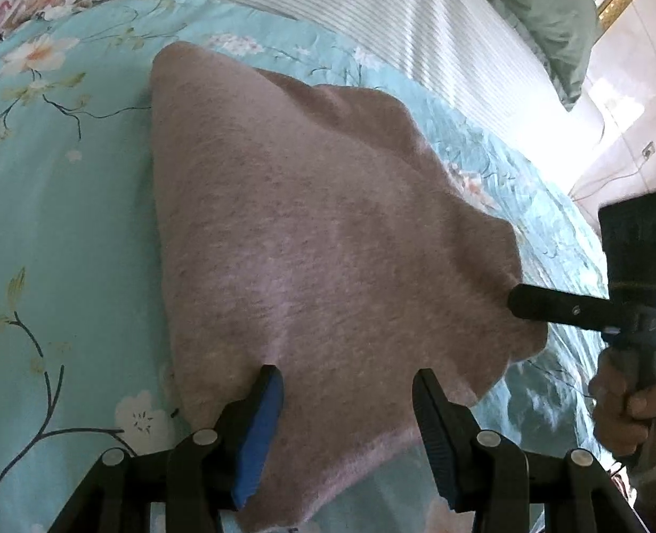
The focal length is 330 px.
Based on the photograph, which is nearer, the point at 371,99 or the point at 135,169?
the point at 135,169

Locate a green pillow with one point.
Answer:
(530,2)

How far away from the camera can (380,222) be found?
0.620 feet

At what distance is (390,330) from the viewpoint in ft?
0.517

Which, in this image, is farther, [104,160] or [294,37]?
[294,37]

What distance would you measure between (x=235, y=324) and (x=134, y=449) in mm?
64

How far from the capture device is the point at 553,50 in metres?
0.523

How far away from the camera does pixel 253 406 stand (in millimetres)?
88

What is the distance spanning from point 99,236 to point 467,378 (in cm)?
21.3

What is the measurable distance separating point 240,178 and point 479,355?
164mm

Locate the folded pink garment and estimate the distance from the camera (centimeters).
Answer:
(312, 252), 15.1 centimeters

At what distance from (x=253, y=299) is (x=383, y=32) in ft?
1.904

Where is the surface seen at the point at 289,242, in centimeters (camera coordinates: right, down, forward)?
(-1.7, -1.1, 14.6)

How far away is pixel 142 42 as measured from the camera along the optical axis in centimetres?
25.9

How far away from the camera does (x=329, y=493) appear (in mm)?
101

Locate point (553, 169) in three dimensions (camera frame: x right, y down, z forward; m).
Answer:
(0.703, -0.322, 0.827)

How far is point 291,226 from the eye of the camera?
0.495 feet

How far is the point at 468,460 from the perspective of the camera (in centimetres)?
6.6

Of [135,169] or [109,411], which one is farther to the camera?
[135,169]
